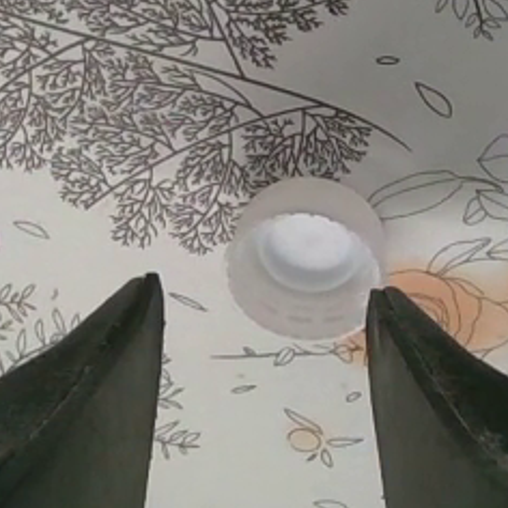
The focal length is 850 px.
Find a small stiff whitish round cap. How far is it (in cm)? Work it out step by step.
Location: (306, 259)
Edges: (280, 335), (331, 182)
Apparent span = √((331 - 280)² + (335 - 182)²) = 161 px
Actual span ≈ 3.3 cm
Depth = focal length · actual span / apparent span = 850 · 3.3 / 161 = 17.4 cm
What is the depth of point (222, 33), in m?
0.152
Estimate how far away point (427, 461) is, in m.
0.089
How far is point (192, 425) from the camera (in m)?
0.203
